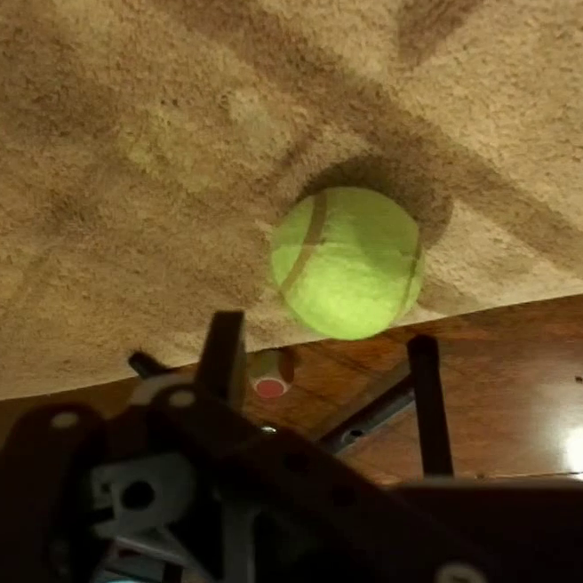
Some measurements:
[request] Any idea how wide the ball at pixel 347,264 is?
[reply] 6.0 cm
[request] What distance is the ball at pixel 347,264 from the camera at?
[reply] 24.2 cm
